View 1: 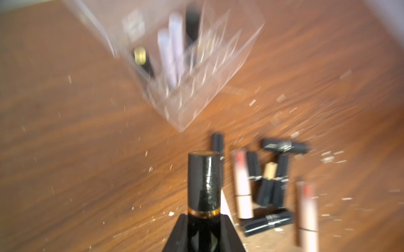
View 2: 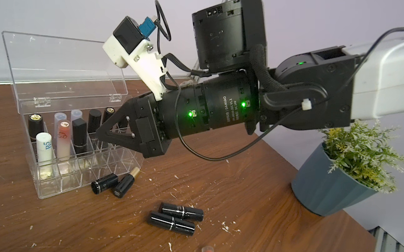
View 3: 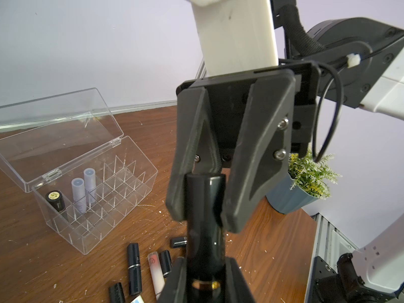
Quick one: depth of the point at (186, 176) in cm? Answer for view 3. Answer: 8.6
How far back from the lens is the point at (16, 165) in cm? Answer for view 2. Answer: 28.3
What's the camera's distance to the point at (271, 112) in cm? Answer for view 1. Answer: 25.8
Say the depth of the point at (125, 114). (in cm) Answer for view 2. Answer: 24.8
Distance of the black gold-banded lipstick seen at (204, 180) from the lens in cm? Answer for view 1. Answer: 7.6
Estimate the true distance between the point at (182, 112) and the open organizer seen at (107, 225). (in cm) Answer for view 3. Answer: 30.6
